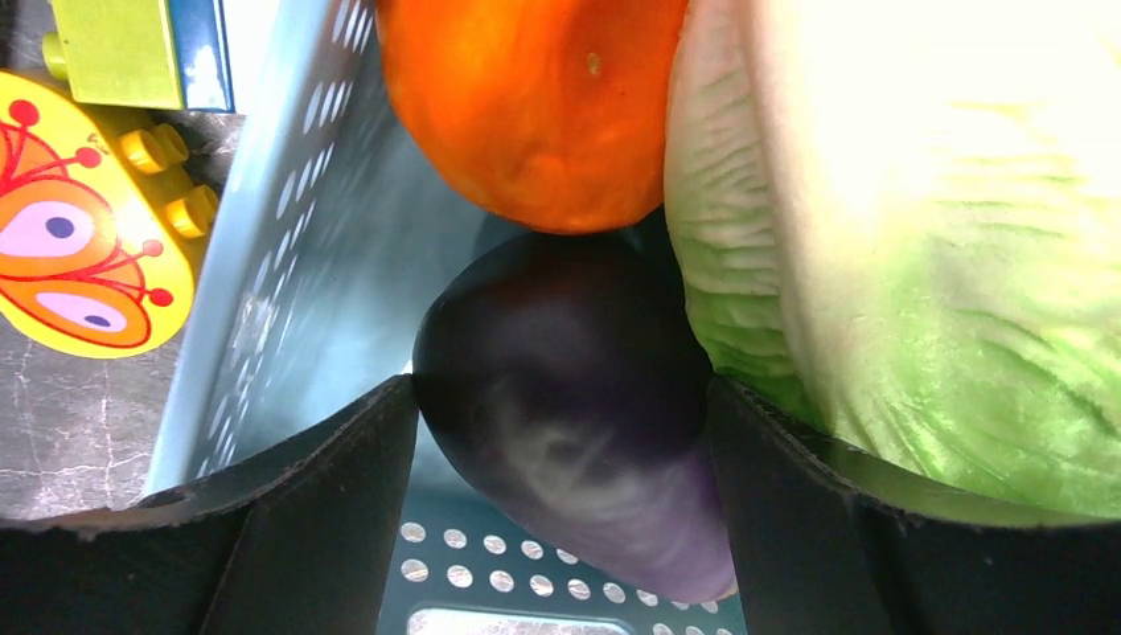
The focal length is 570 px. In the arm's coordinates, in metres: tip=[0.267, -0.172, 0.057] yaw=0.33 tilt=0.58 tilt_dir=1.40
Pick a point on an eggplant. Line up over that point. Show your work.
Eggplant: pixel (562, 369)
Where the gripper would land: (562, 390)
Error right in the picture ≈ -0.004 m
Error up in the picture ≈ 0.014 m
Picture right, in the arm's axes = (cos(yaw), sin(yaw)) = (cos(0.33), sin(0.33)) = (0.946, 0.324)
Picture up, in the arm's axes = (-sin(yaw), cos(yaw)) = (-0.324, 0.946)
Move = error right × picture right + error up × picture up = -0.004 × (0.946, 0.324) + 0.014 × (-0.324, 0.946) = (-0.008, 0.012) m
New position = tip + move = (0.267, -0.172) + (-0.008, 0.012) = (0.259, -0.160) m
Distance to move = √((-0.008)² + 0.012²) = 0.014 m
Lined up before the move (within 0.02 m)? 0.014 < 0.02, so yes
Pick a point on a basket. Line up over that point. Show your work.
Basket: pixel (348, 237)
Where the gripper would land: (562, 390)
Error right in the picture ≈ -0.050 m
Error up in the picture ≈ 0.033 m
Picture right, in the arm's axes = (cos(yaw), sin(yaw)) = (cos(0.33), sin(0.33)) = (0.946, 0.324)
Picture up, in the arm's axes = (-sin(yaw), cos(yaw)) = (-0.324, 0.946)
Move = error right × picture right + error up × picture up = -0.050 × (0.946, 0.324) + 0.033 × (-0.324, 0.946) = (-0.058, 0.015) m
New position = tip + move = (0.267, -0.172) + (-0.058, 0.015) = (0.209, -0.157) m
Distance to move = √((-0.058)² + 0.015²) = 0.060 m
Lined up before the move (within 0.02 m)? 0.060 ≥ 0.02, so no
